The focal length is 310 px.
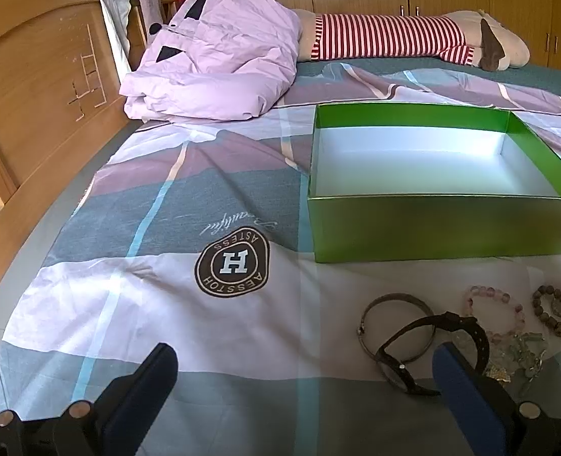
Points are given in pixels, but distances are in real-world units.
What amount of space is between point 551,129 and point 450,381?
2.134 feet

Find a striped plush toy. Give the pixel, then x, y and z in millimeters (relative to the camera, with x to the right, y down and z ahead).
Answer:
(404,37), at (392, -643, 828)

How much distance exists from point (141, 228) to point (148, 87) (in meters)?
0.321

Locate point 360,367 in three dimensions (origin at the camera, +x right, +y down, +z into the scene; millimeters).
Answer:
(55, 96, 194)

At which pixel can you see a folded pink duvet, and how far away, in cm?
(213, 56), 57.7 cm

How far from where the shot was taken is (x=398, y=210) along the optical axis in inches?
8.69

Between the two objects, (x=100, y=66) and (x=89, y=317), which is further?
(x=100, y=66)

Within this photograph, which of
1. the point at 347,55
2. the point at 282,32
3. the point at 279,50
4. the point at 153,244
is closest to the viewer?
the point at 153,244

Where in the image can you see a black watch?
[434, 339]

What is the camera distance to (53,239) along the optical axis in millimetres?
407

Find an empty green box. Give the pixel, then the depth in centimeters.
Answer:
(445, 231), 22.8 centimeters

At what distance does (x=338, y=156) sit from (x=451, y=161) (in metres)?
0.154

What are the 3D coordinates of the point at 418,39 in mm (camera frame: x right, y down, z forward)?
(438, -641, 819)

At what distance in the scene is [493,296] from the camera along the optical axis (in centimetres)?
21.0

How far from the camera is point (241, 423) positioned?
0.177m

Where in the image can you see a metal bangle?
[397, 301]

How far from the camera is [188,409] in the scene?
188mm

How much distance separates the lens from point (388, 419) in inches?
6.38

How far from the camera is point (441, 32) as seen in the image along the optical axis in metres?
0.789

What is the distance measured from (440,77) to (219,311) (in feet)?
2.348

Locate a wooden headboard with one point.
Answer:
[1, 112]

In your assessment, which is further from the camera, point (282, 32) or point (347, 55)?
point (347, 55)

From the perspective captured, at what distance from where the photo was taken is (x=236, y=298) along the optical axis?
0.259m
